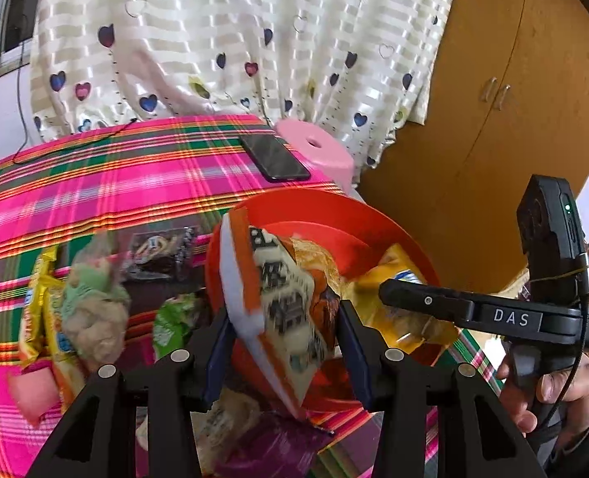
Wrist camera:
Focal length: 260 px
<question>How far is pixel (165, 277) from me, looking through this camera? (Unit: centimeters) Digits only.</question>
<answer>19.9</answer>
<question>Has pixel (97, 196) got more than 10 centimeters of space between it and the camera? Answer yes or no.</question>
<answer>yes</answer>
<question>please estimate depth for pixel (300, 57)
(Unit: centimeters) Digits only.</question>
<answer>59.7</answer>
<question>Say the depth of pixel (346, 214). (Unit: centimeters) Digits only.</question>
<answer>29.5</answer>
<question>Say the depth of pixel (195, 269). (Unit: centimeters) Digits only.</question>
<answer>22.8</answer>
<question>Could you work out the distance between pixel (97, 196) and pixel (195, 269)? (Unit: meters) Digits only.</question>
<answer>0.187</answer>
